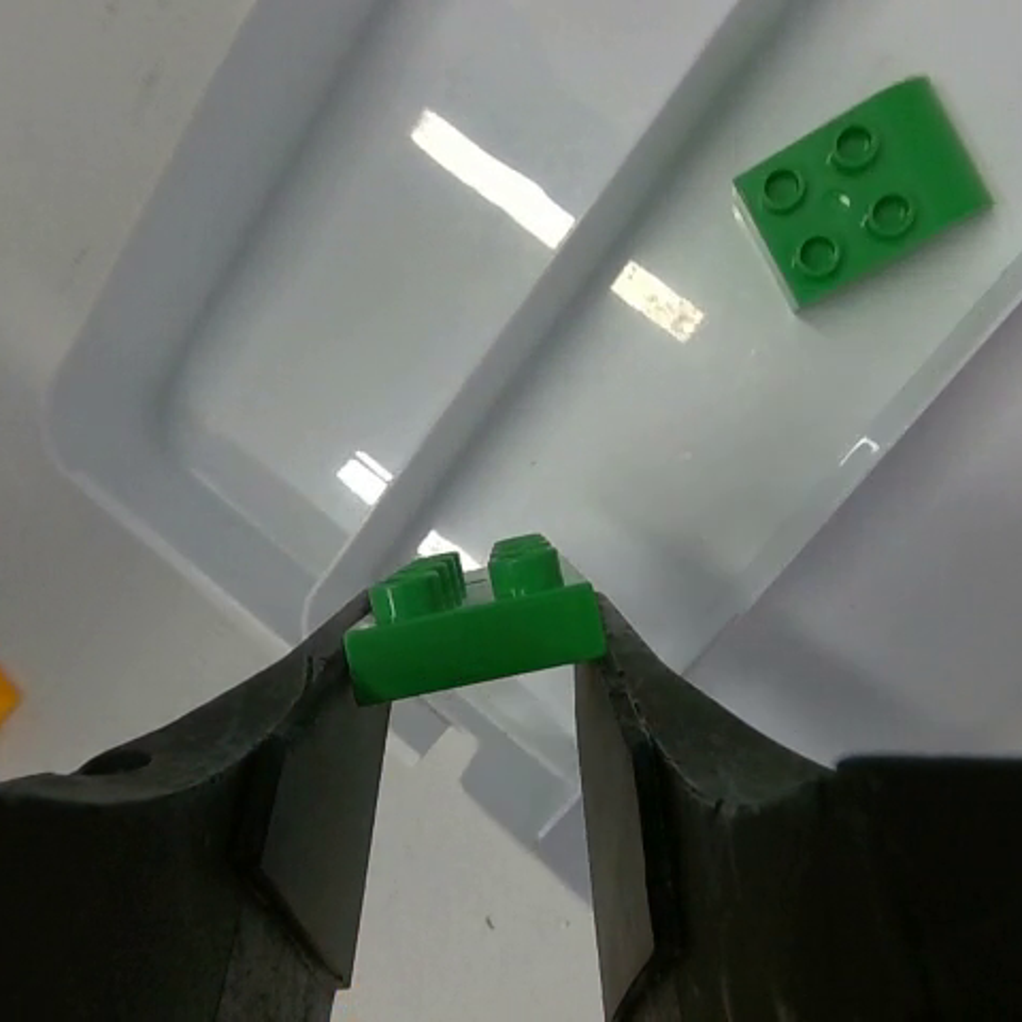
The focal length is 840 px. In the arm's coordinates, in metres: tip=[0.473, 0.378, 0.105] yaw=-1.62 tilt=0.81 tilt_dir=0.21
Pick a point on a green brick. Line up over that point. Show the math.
Green brick: pixel (471, 622)
Going straight down, the gripper lands at: (573, 549)
Offset right in the picture: about 0.012 m (measured in the arm's xy plane; from this camera angle, the point appears left of the landing spot)
Offset up in the picture: about 0.008 m (measured in the arm's xy plane; from this camera angle, the point appears below the landing spot)
Picture right, in the arm's axes = (cos(yaw), sin(yaw)) = (cos(-1.62), sin(-1.62)) = (-0.049, -0.999)
Picture up, in the arm's axes = (-sin(yaw), cos(yaw)) = (0.999, -0.049)
Move = offset right * picture right + offset up * picture up = 0.012 * (-0.049, -0.999) + 0.008 * (0.999, -0.049) = (0.007, -0.012) m
Target = tip + move = (0.473, 0.378) + (0.007, -0.012) = (0.480, 0.366) m
Length of the move = sqrt(0.007^2 + (-0.012)^2) = 0.014 m
Lined up already (within 0.02 m)? 0.014 < 0.02, so yes
